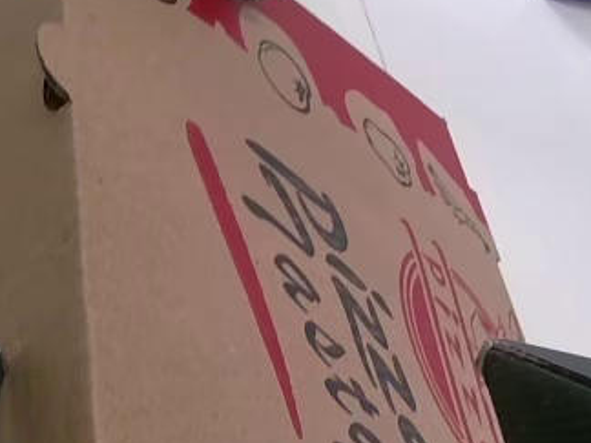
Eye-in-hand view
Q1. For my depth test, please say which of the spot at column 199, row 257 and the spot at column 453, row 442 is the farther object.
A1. The spot at column 453, row 442

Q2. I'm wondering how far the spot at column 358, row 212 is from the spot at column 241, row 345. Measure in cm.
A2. 7.6 centimeters

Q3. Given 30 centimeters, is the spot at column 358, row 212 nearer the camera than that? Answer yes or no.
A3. Yes

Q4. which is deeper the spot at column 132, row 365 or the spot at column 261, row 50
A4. The spot at column 261, row 50

